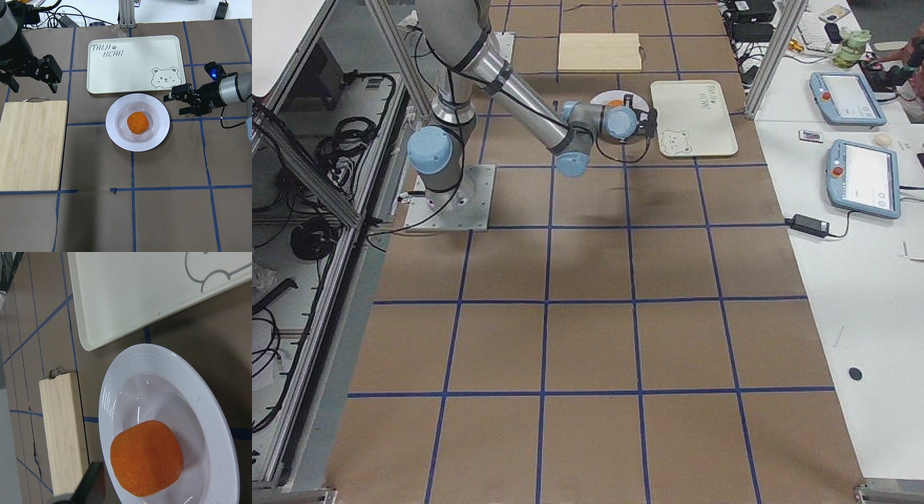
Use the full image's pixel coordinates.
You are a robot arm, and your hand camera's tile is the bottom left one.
Should the end effector go left or right so it's aligned with the plate located at [220, 430]? right
Looking down the gripper's axis, how far ahead of the tips is the plate located at [220, 430]? I need it in metres. 0.027
wrist cam says up or down from the gripper axis for the plate located at [220, 430]? up
